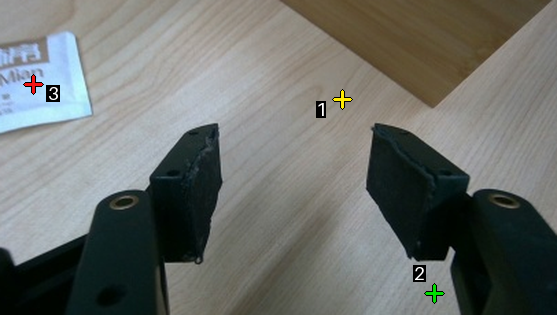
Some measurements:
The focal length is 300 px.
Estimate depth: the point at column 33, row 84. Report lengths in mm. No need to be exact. Roughly 126 mm from the viewpoint.
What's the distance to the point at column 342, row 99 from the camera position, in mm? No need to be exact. It's 145 mm away.
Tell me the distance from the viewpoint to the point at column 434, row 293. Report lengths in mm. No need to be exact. Roughly 115 mm.
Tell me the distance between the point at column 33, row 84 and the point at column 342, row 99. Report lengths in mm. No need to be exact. Looks like 139 mm.
